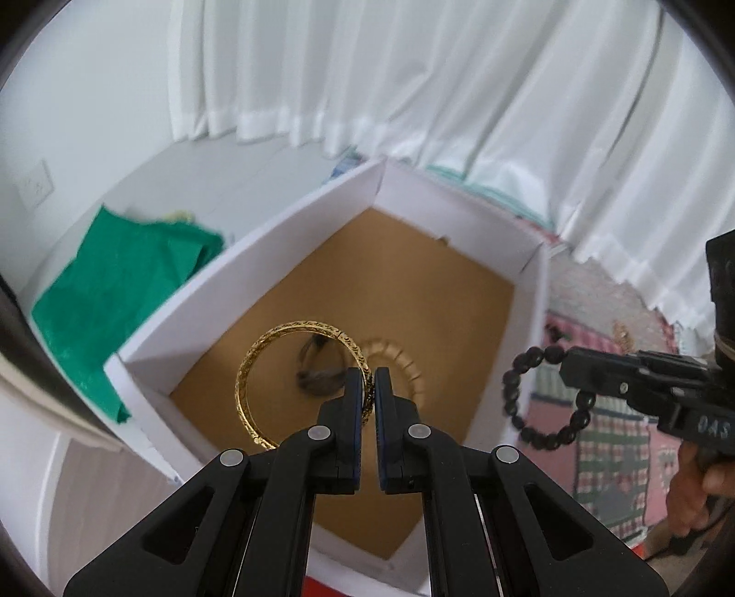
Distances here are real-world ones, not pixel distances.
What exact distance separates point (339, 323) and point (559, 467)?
1.132 ft

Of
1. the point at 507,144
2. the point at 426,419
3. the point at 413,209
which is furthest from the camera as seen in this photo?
the point at 507,144

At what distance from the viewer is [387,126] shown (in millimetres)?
514

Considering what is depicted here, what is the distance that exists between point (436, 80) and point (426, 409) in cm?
58.8

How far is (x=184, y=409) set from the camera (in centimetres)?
23.7

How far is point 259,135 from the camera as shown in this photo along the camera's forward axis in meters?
0.607

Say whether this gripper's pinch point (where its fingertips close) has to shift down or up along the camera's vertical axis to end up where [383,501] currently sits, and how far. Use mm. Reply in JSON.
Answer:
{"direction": "down", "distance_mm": 153}

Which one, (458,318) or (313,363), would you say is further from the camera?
(458,318)

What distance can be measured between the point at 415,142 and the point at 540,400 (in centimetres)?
55.9

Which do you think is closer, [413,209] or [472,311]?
[472,311]

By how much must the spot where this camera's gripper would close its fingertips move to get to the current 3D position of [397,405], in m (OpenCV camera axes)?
(0.011, 0.000, -0.038)

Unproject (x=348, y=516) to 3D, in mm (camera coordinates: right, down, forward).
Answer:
(-15, 197, 208)

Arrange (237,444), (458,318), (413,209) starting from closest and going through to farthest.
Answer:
(237,444), (458,318), (413,209)

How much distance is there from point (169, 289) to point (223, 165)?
1.305ft

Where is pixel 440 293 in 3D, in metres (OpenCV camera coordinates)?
(0.105, -0.015, 0.385)

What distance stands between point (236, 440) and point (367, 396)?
0.660 ft

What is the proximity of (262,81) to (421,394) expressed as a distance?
725mm

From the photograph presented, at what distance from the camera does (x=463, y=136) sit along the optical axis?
1.726 ft

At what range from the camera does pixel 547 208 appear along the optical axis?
1.843ft

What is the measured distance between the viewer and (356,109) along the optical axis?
0.515 meters

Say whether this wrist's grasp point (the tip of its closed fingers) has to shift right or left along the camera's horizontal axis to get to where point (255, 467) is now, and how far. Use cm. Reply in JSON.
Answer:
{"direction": "left", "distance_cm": 3.1}

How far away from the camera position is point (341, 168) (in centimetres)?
55.8

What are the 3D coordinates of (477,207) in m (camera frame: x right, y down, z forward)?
(0.169, -0.144, 0.383)

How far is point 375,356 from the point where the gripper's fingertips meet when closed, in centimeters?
17.9

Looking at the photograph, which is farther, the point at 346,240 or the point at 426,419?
the point at 346,240

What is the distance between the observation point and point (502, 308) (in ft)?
1.282

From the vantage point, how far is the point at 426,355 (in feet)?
1.063
